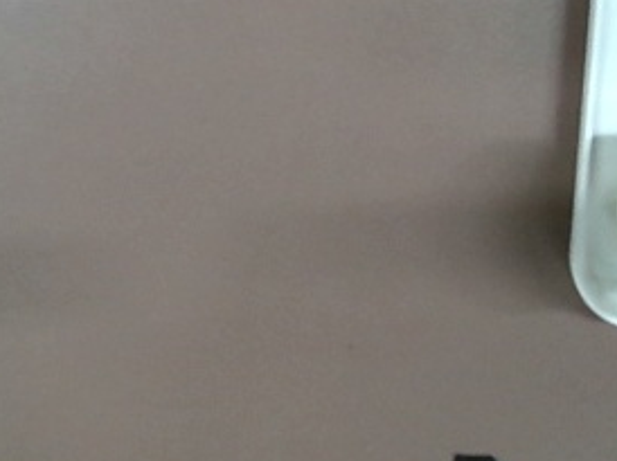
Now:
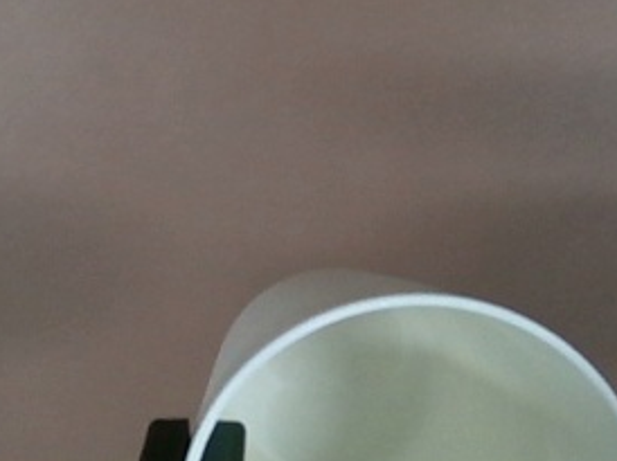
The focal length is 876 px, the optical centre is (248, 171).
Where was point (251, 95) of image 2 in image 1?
out of view
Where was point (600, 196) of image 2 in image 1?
[273, 14]
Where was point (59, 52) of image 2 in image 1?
out of view
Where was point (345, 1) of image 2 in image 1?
out of view
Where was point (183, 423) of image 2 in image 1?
on the gripper
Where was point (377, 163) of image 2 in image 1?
out of view
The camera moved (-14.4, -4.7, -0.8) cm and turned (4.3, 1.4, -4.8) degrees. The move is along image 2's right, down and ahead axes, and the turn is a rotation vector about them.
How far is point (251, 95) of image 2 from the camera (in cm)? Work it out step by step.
Same point in image 1: out of view, so can't triangulate
Depth: about 36.5 cm
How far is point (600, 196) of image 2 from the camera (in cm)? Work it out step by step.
Same point in image 1: (273, 14)
Lens distortion: small
Without the rotation = (273, 14) rotated by (-4.3, -1.4, 4.8) degrees = (262, 83)
Shift in x = 262 - 600 = -338 px
Pixels from centre = 262 - 248 = 14 px
Depth = (focal length * move right - pixels from centre * move ahead) / shift = (876 * (-14.4) - 14 * (-0.8)) / (-338) = (-12614.4 - (-11.2)) / (-338) = -12603.2 / (-338) = 37.3 cm
